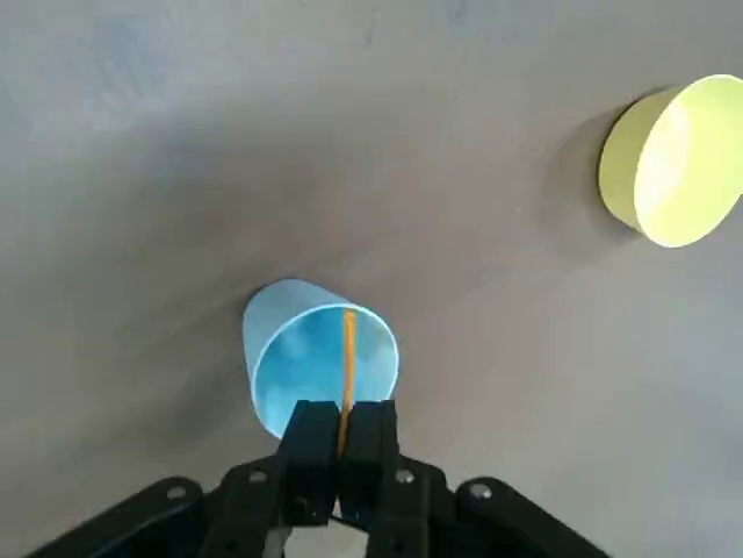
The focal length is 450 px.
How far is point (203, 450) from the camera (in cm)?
30.5
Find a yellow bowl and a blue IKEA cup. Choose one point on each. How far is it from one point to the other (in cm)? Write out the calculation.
Yellow bowl: pixel (671, 156), depth ≈ 36.2 cm
Blue IKEA cup: pixel (305, 334), depth ≈ 29.0 cm
Difference across the image ≈ 31.6 cm
Depth difference = 36.2 - 29.0 = 7.2 cm
Distance = √(difference across the image² + depth difference²) = √(31.6² + 7.2²) = 32.4 cm
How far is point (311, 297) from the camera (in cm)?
23.5
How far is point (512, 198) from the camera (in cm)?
32.4
